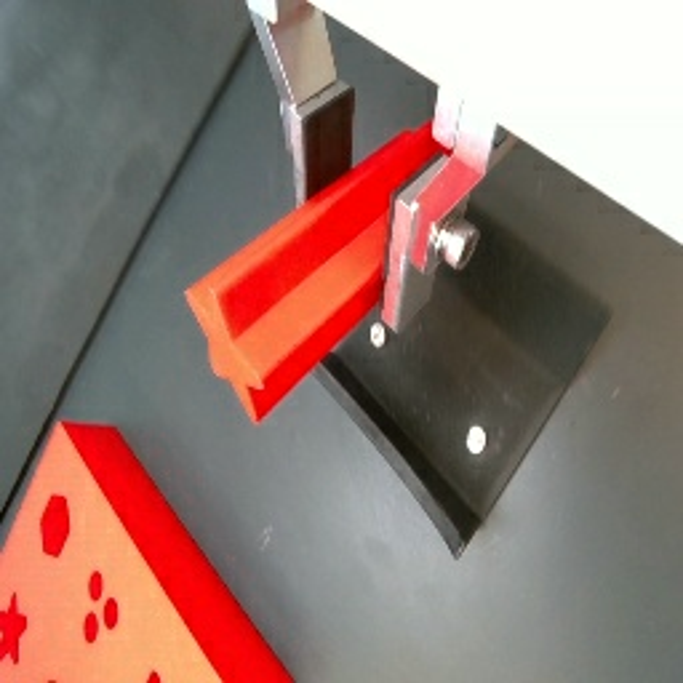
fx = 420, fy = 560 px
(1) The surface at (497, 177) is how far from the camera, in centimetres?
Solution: approximately 25.8 centimetres
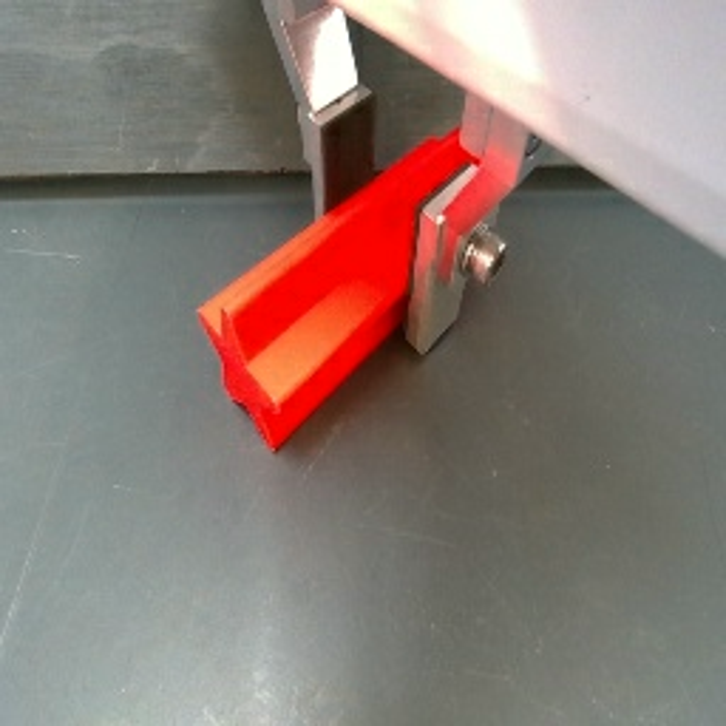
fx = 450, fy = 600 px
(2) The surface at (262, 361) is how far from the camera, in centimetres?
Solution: approximately 11.2 centimetres
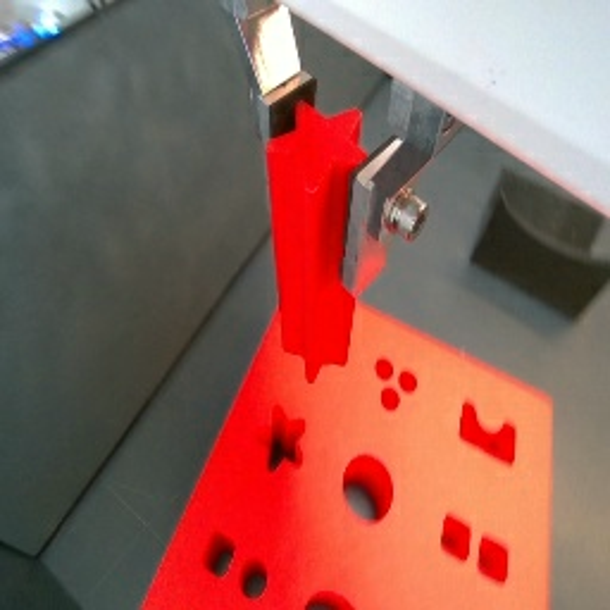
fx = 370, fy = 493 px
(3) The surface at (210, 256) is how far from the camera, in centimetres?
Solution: approximately 37.6 centimetres
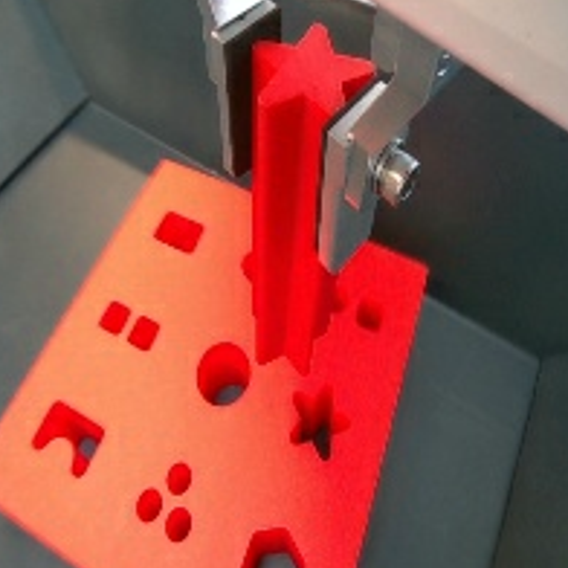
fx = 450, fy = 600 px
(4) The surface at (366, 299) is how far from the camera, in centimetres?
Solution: approximately 32.3 centimetres
